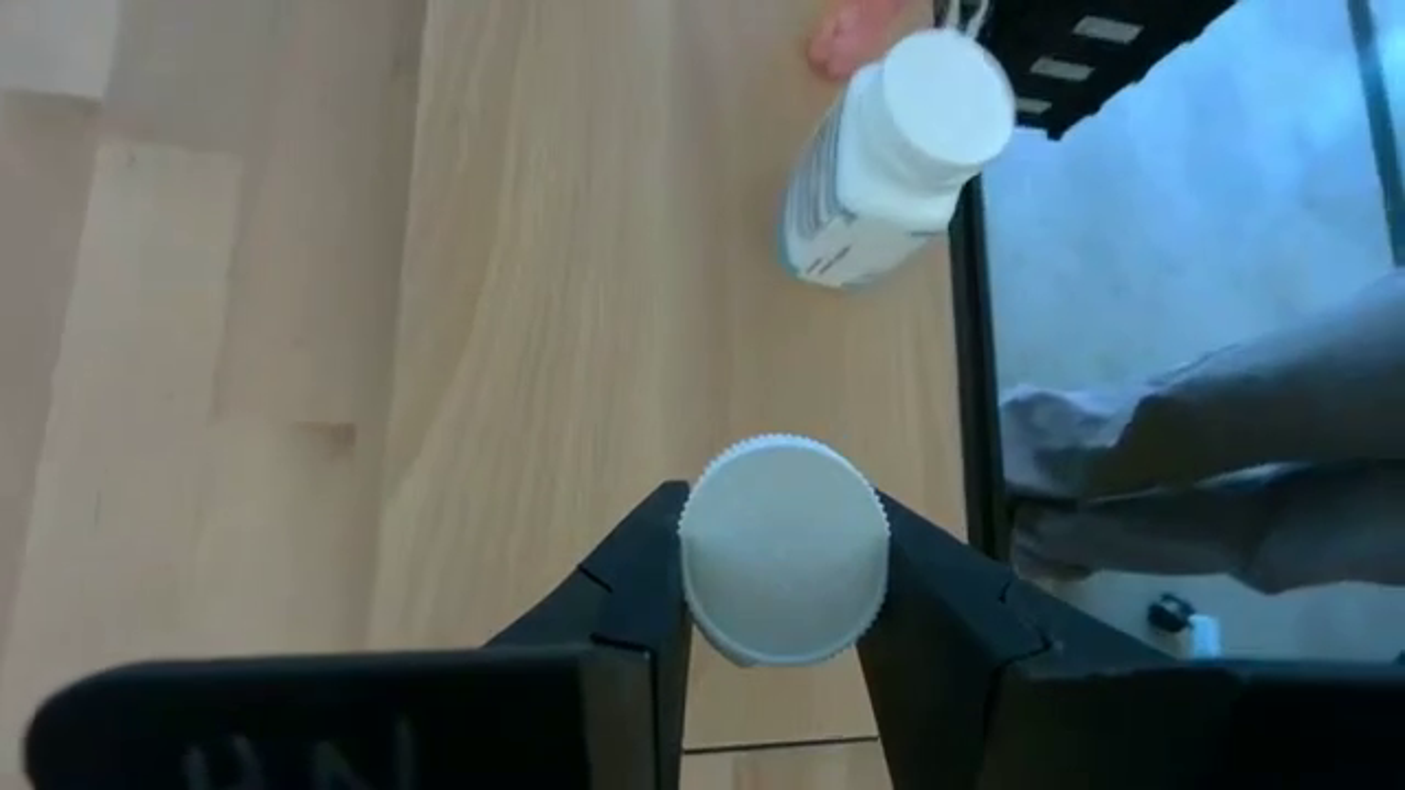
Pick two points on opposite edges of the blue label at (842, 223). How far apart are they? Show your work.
Real size ≈ 4.8 cm
Opposite edges: (799, 161), (879, 276)
Size in the image = √((879 - 799)² + (276 - 161)²) = 140 px
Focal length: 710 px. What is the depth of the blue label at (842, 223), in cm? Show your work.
Distance = focal length · real size / size in the image = 710 · 4.8 / 140 = 24.3 cm
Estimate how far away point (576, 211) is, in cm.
25.0
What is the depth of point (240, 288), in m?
0.258
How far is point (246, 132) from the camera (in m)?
0.268
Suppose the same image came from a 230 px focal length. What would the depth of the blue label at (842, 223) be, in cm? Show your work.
Distance = focal length · real size / size in the image = 230 · 4.8 / 140 = 7.9 cm
